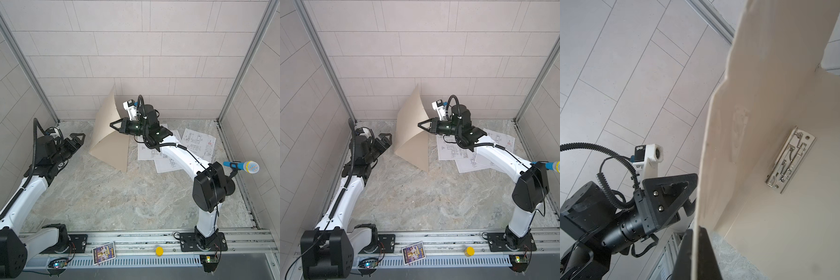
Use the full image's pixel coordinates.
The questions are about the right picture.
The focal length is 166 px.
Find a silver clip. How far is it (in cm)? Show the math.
Position in the image: (790, 160)
Opposite edges: (774, 188), (805, 132)
Size in the image = √((805 - 774)² + (188 - 132)²) = 64 px
Physical size ≈ 9.7 cm
Depth = focal length × physical size / size in the image = 166 × 9.7 / 64 = 25.2 cm
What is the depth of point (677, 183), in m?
0.28
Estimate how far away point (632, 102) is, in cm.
56.6
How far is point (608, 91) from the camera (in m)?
0.54
